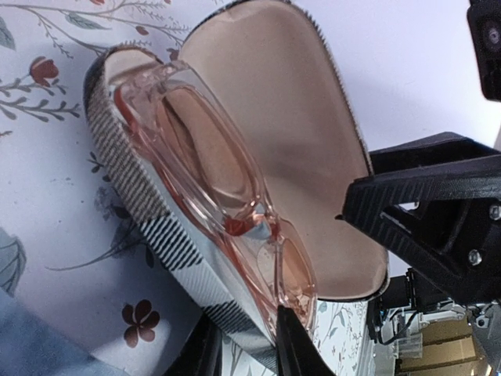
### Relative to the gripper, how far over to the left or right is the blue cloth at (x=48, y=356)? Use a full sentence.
Lining my fingers up with the blue cloth takes a sideways move of 2.2 inches left.

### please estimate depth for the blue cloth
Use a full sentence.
From the lens, the blue cloth is about 1.9 inches away.

